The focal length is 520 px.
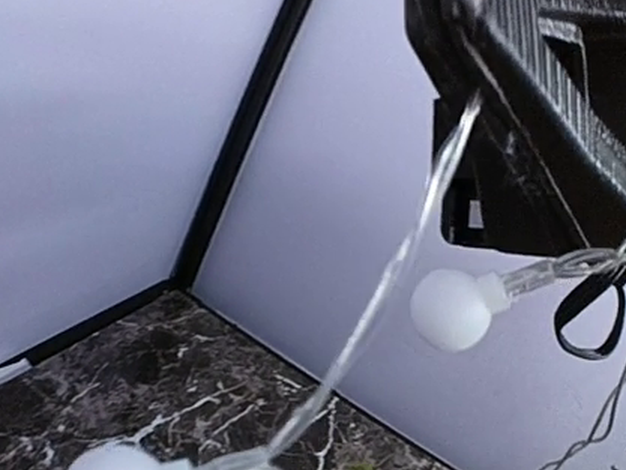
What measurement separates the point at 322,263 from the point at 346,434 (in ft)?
0.833

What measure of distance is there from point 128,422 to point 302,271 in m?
0.365

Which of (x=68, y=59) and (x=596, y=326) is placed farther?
(x=596, y=326)

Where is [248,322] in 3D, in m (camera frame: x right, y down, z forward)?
(-0.106, 0.144, 0.838)

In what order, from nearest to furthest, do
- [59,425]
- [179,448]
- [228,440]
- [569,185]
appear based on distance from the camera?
[569,185], [59,425], [179,448], [228,440]

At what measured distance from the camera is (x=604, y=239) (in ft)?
0.315

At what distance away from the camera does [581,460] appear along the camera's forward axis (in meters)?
0.674

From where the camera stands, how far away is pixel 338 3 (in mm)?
676

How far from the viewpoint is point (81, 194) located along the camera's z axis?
20.02 inches

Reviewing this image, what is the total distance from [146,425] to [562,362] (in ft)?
1.841

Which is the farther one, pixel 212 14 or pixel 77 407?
pixel 212 14

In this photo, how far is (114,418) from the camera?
499 millimetres

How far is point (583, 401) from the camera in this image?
660 millimetres

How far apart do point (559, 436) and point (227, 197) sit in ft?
2.085

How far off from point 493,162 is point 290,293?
0.714m

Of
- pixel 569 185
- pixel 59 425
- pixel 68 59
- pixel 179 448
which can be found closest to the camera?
pixel 569 185

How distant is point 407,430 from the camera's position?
77.4 centimetres

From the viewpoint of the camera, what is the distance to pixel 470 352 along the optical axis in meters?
0.711

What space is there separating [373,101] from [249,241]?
0.289m

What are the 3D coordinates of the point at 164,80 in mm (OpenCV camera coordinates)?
(-162, -175, 541)

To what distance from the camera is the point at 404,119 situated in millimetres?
681

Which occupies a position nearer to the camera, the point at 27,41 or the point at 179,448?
the point at 27,41

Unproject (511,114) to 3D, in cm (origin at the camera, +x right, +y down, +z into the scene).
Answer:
(3.2, -2.0, 7.8)
